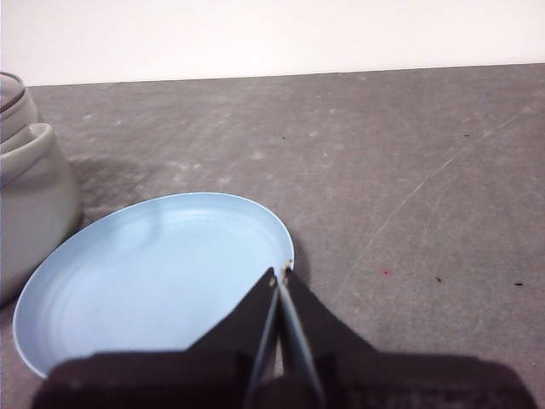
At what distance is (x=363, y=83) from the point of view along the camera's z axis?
0.66m

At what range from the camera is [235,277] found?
0.30m

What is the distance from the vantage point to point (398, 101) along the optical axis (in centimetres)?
57.1

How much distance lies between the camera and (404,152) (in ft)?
1.45

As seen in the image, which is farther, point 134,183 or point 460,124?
point 460,124

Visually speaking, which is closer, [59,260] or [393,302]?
[393,302]

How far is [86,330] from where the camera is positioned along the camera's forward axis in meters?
0.27

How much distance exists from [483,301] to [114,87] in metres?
0.78

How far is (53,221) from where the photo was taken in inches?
12.17

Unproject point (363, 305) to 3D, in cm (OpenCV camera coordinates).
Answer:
(5.9, 7.2, 27.0)

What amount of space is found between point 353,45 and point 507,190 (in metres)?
0.44

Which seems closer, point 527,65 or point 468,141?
point 468,141

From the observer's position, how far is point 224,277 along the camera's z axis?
0.993ft

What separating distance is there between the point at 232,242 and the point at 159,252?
6.5 centimetres

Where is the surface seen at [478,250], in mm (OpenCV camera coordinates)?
(155, 36, 301)

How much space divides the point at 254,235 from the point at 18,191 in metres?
0.18

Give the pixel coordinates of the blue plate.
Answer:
(153, 273)

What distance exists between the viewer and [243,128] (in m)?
0.55
